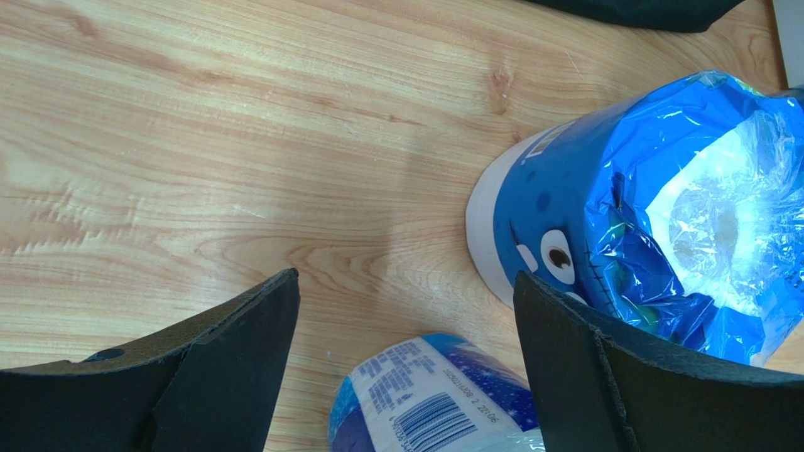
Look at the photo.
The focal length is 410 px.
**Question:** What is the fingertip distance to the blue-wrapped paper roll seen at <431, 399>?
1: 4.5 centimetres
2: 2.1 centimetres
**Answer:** 1: 4.5 centimetres

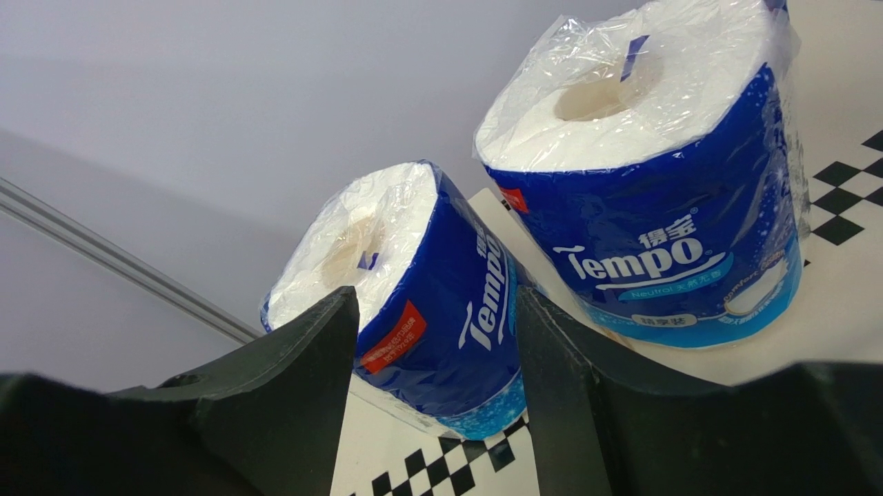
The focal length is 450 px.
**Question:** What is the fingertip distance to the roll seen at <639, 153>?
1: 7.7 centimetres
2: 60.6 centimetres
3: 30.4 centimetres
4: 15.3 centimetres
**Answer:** 1: 7.7 centimetres

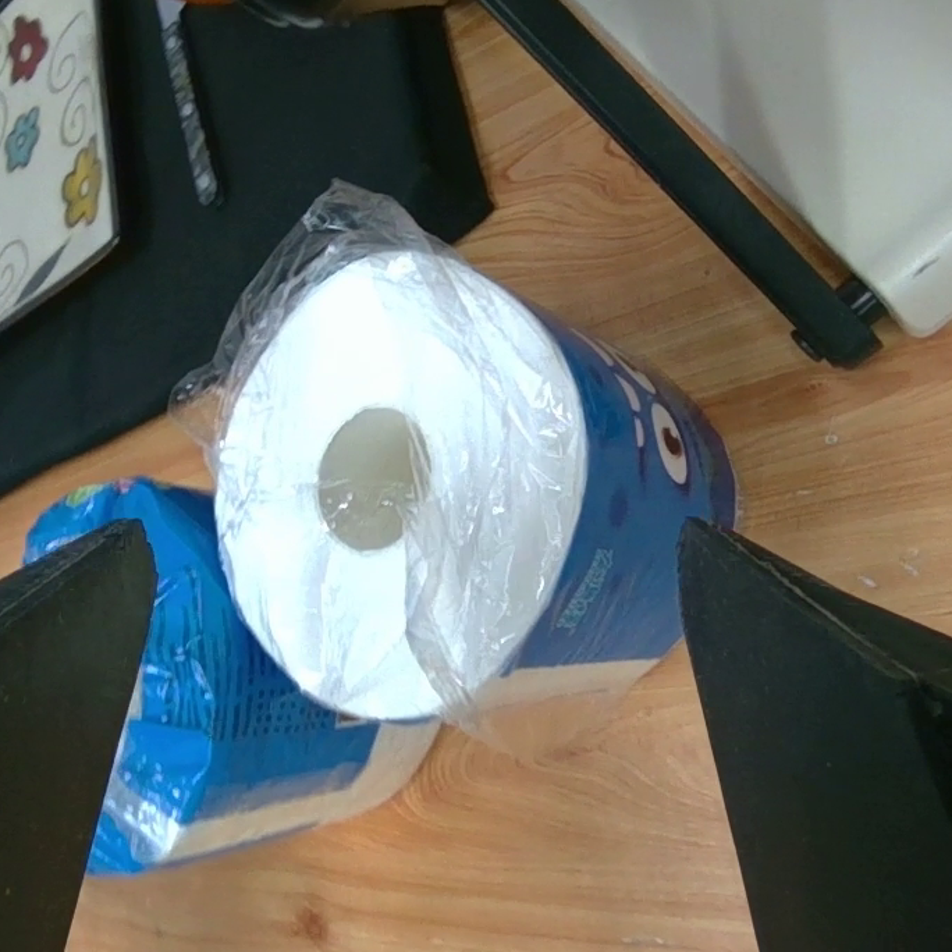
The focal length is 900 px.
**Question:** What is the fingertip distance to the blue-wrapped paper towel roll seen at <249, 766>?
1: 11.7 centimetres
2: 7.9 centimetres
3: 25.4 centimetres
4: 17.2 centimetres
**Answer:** 1: 11.7 centimetres

